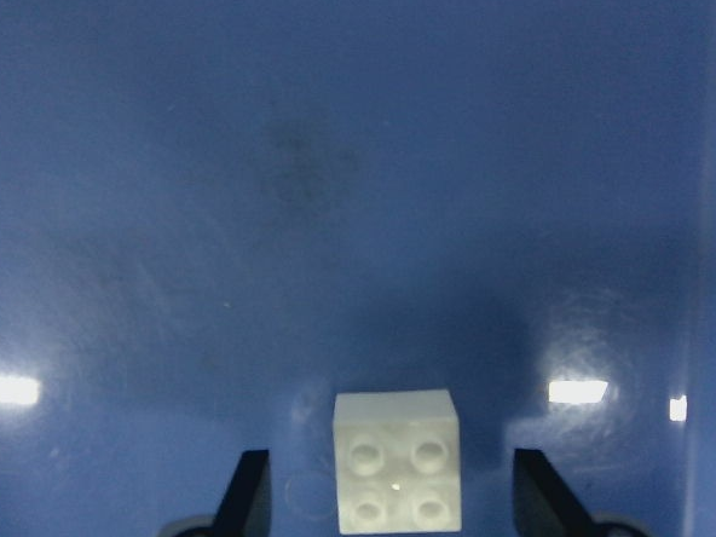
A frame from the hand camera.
camera to the point at column 84, row 330 distance pls
I need it in cm. Use a full sentence.

The scene depth at the point at column 84, row 330 is 16.4 centimetres.

Please compute the straight-line distance between the point at column 640, row 391 and the point at column 564, row 148. I need it in cm. Use a full sentence.

As the crow flies, the point at column 640, row 391 to the point at column 564, row 148 is 7.4 centimetres.

From this vantage point, how far off is the point at column 439, row 213? I need it in cm. Use a full sentence.

From the lens, the point at column 439, row 213 is about 15.5 centimetres away.

Compute the depth of the point at column 293, row 330 in camera coordinates. I need it in cm. Use a full sentence.

The point at column 293, row 330 lies at roughly 16.3 centimetres from the camera.

Please tell me the depth of the point at column 195, row 99 as seen from the camera. I need it in cm. Use a full sentence.

From where the picture was taken, the point at column 195, row 99 is about 15.2 centimetres away.

